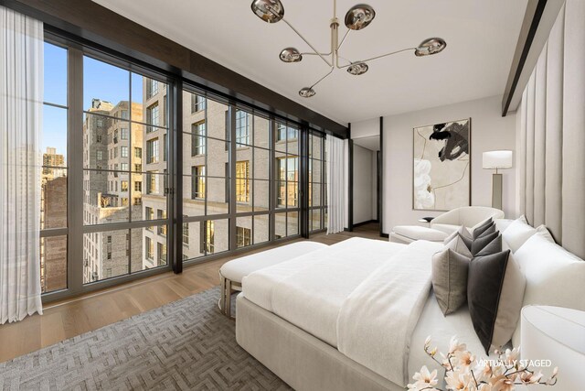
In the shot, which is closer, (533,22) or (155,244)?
(533,22)

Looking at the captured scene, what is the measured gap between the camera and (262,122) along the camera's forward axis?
4.50 meters

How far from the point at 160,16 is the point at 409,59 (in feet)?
9.68

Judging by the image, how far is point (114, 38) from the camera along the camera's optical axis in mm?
2289

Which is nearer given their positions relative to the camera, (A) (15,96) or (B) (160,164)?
(A) (15,96)

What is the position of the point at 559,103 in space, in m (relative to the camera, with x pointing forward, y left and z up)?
(1.46, -1.62, 0.56)

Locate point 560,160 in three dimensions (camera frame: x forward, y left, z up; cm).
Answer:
(142, -159, 21)

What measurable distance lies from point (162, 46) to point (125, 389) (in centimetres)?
304

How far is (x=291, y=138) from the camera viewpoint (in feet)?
16.9

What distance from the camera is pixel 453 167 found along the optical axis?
4.64m

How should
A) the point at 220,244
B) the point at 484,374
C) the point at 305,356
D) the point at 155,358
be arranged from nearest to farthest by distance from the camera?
the point at 484,374 < the point at 305,356 < the point at 155,358 < the point at 220,244

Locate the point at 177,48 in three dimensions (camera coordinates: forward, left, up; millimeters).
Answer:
(2764, 1318, 1691)

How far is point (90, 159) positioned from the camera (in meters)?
2.52

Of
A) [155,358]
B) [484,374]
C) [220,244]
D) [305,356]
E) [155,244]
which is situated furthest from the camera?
[220,244]

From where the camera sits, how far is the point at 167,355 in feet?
5.25

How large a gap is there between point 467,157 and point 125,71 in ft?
18.1

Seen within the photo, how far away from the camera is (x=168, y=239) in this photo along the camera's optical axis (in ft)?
10.2

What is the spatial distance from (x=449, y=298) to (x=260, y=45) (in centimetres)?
309

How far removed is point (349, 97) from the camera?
4.49 metres

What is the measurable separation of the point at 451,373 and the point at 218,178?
364cm

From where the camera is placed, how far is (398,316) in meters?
1.07

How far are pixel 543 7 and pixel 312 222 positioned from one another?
4.63 meters
